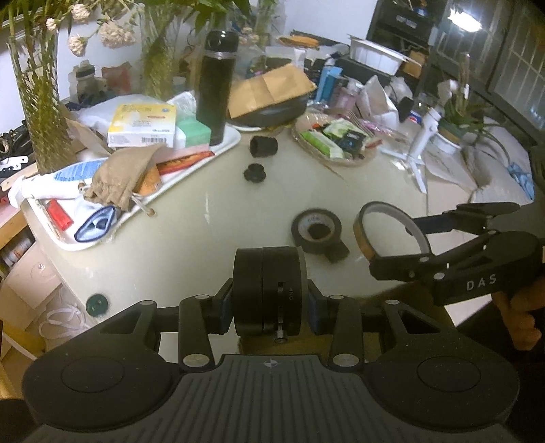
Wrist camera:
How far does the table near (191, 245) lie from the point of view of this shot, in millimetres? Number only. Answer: 334
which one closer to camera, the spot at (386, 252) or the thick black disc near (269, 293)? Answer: thick black disc near (269, 293)
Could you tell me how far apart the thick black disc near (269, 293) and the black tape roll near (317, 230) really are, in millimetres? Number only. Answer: 261
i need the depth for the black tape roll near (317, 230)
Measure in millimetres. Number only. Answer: 372
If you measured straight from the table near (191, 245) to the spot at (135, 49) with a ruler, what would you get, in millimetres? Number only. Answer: 826
